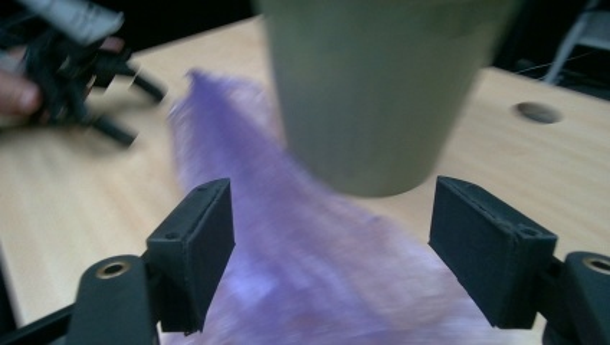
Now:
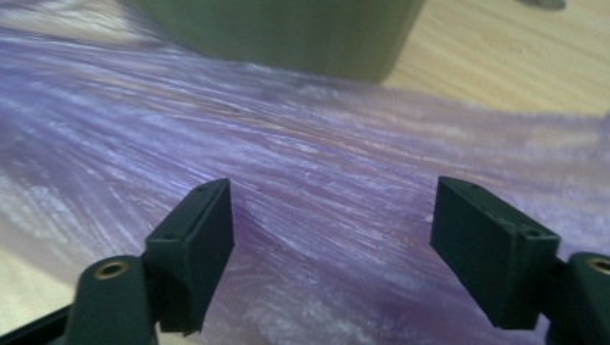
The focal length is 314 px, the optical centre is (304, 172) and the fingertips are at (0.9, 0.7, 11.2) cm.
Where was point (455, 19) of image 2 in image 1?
[479, 133]
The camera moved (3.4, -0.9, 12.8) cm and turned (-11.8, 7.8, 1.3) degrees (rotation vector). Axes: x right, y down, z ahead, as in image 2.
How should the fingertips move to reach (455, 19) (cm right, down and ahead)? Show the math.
Same point in image 1: (479, 133)
Lens distortion: small
Corrected for the turn = (479, 133) rotated by (11.8, -7.8, -1.3) degrees = (432, 66)
Shift in y = 66 − 19 = 47 px
Pixels from centre = 66 − 172 = -106 px
Depth = (focal length × move down − pixels from centre × move ahead) / shift = (314 × (-0.9) − (-106) × 12.8) / 47 = (-282.6 − (-1356.8)) / 47 = 1074.2 / 47 = 22.9 cm
Right of the camera ≈ 11.2 cm
Down from the camera ≈ -11.4 cm
Offset = (right, down, depth) − fingertips = (11.2, -11.4, 22.9) − (0.9, 0.7, 11.2) = (10.3, -12.1, 11.7) cm
If I closed now, would that point be between the fingertips? no
